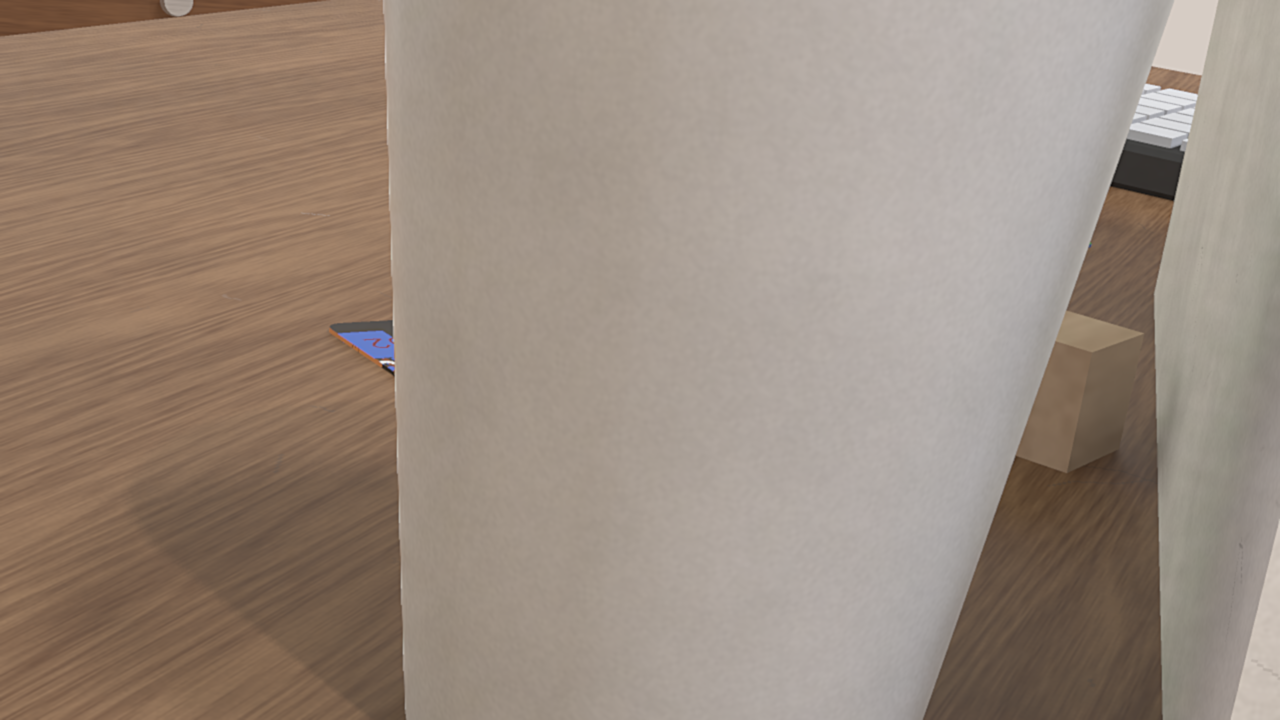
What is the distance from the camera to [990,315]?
7.50 inches

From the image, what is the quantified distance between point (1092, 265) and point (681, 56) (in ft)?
1.13

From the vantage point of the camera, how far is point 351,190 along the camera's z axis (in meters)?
0.47

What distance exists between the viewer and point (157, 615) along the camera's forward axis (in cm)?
24.4

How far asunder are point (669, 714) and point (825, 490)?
28mm

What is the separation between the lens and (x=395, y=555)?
27.1cm

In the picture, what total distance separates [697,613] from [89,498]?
0.375 feet

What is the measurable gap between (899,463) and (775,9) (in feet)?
0.15

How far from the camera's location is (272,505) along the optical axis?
28.2cm

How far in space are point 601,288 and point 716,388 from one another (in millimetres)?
14

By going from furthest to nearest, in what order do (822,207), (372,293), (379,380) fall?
(372,293) > (379,380) > (822,207)

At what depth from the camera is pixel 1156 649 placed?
0.28 meters

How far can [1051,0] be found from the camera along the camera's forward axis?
0.578 ft

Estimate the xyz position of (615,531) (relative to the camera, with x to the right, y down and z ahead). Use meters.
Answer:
(-0.002, 0.016, 0.192)

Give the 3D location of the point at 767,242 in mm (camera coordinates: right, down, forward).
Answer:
(11, -10, 179)

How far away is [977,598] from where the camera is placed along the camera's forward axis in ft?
0.94

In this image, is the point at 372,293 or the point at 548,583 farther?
the point at 372,293

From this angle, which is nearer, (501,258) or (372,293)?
(501,258)

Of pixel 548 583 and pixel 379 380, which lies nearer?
pixel 548 583

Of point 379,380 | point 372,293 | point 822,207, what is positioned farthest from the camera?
point 372,293

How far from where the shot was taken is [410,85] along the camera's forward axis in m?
0.20

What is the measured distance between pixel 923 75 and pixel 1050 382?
0.18m

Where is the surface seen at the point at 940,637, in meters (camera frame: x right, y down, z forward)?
(0.032, 0.029, 0.214)
